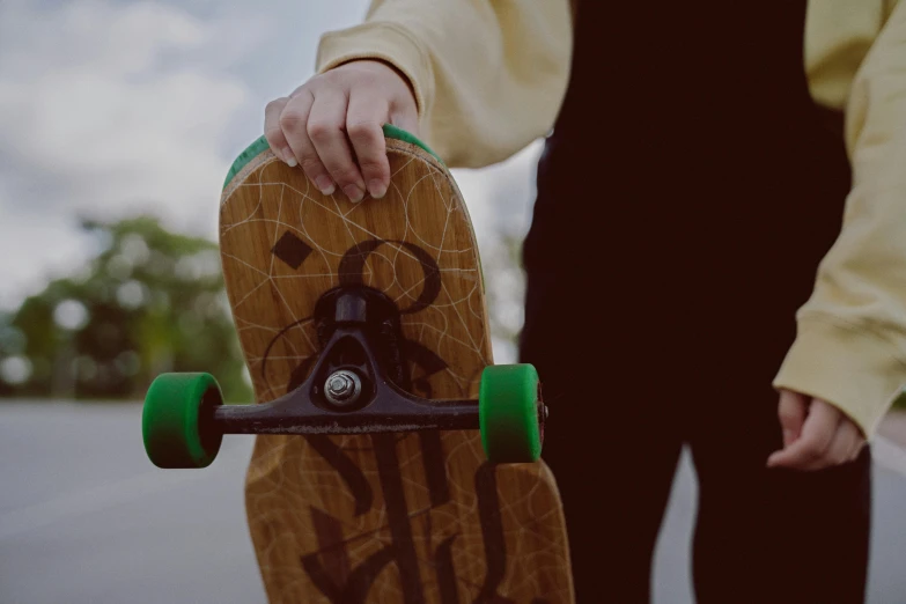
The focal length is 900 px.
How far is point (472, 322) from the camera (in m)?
0.696
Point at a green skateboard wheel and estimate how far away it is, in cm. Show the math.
Location: (510, 413)
Edges: (507, 365), (513, 462)
Size in pixels = √((513 - 507)² + (462 - 365)²) = 97 px
True size ≈ 6.5 cm
Distance = focal length × true size / size in pixels = 900 × 6.5 / 97 = 60.3 cm
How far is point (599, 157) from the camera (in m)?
0.840
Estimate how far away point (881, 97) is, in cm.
66.2
